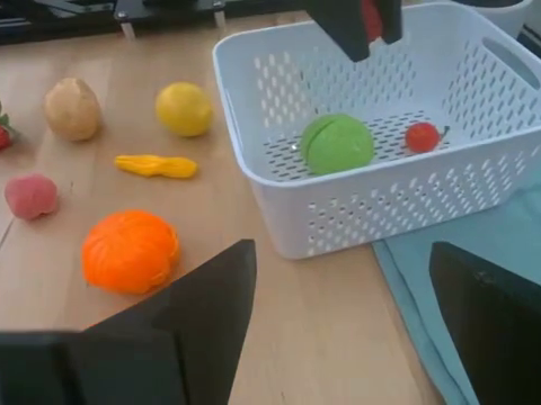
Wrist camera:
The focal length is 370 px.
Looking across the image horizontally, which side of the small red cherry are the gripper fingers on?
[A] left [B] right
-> A
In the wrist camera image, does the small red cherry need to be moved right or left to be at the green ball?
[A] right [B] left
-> B
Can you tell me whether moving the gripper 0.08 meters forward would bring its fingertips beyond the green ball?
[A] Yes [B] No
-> B
